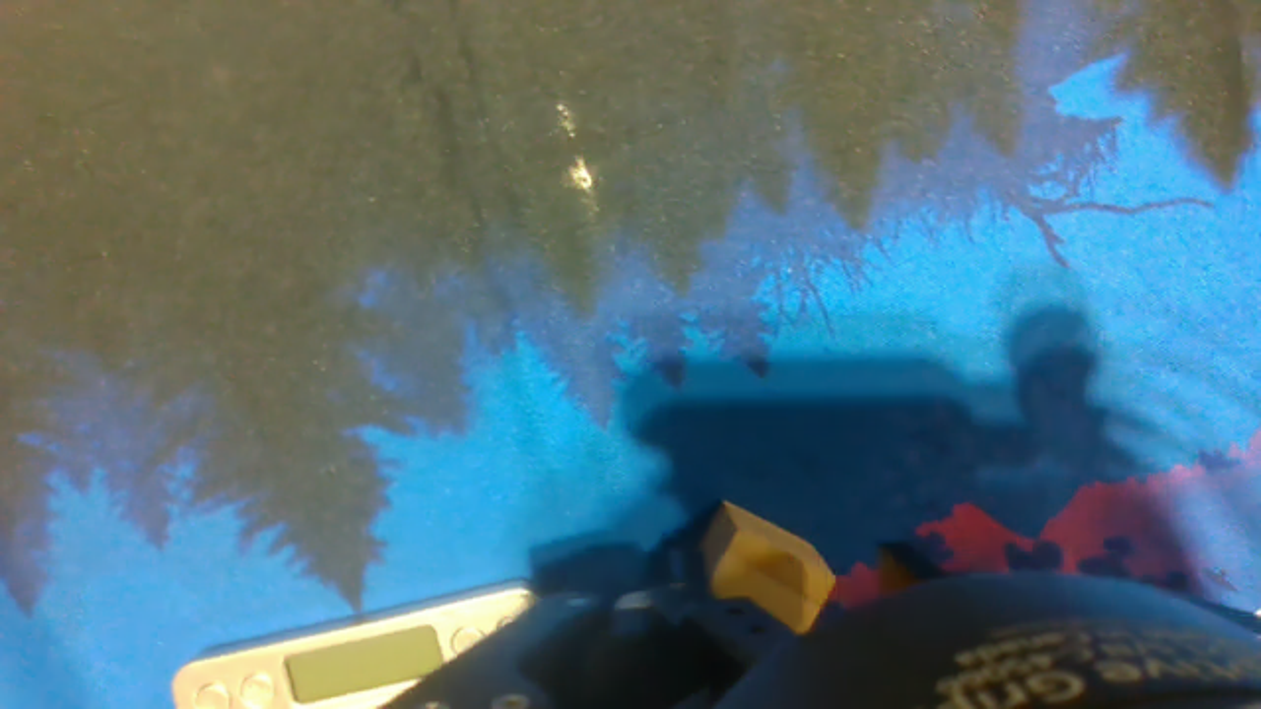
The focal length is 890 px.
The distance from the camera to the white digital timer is 25.5 centimeters.
